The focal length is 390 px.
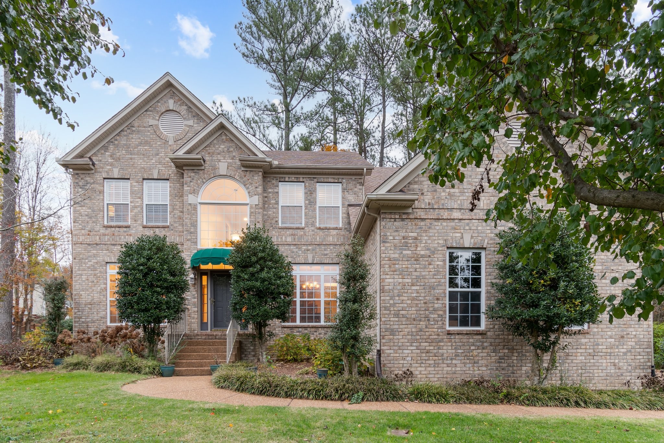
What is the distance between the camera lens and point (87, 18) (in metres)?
4.97

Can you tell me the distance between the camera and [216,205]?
14422 mm

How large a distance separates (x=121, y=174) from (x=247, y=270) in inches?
288

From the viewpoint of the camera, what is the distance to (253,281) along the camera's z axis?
11125mm

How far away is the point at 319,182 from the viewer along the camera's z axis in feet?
50.5

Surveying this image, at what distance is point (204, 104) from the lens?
15.3m

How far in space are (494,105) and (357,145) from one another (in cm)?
2022

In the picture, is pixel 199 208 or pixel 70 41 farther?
pixel 199 208

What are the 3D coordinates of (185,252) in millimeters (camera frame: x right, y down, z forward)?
(-5252, 1128, 14102)

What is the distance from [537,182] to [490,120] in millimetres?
1346

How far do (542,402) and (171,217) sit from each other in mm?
13011

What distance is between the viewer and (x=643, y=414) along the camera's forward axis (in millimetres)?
7977

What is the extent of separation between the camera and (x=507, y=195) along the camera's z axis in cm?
493

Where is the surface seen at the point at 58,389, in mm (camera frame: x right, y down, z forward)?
(-6177, 3789, 8867)

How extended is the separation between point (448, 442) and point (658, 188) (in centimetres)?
440

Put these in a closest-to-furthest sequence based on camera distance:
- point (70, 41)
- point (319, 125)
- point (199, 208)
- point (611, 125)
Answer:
point (611, 125), point (70, 41), point (199, 208), point (319, 125)

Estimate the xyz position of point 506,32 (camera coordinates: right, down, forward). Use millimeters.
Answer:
(2089, -2262, 4711)

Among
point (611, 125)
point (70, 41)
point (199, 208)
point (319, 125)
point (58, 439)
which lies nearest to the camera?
point (611, 125)

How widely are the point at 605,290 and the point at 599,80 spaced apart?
7.72 metres

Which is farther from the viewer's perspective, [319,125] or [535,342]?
[319,125]

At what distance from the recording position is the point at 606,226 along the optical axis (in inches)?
191

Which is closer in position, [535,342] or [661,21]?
[661,21]

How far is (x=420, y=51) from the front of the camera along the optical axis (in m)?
4.97
